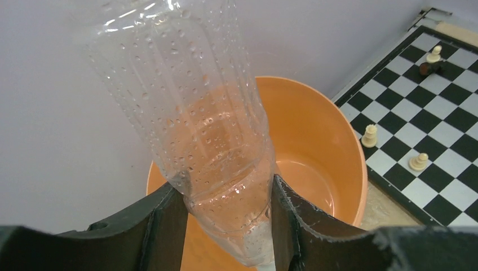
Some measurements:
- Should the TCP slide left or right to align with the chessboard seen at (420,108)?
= right
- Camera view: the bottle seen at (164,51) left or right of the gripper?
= left
